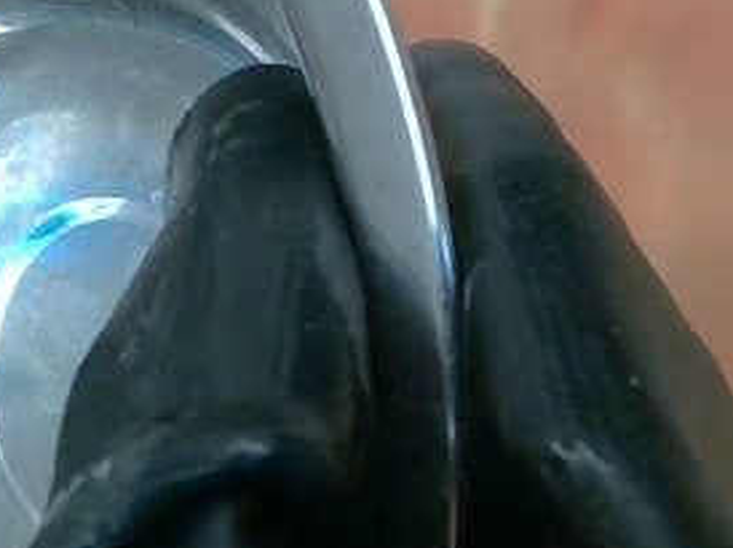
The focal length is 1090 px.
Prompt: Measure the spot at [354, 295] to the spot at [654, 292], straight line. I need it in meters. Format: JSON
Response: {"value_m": 0.017}

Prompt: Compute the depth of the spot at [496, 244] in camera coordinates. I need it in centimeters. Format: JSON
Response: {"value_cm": 6.2}

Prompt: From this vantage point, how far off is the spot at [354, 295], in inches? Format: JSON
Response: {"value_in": 2.4}

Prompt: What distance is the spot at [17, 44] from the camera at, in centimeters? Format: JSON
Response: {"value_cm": 13.7}

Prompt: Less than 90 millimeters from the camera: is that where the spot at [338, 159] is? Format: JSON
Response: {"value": true}

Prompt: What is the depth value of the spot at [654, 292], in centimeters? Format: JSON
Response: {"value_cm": 6.2}

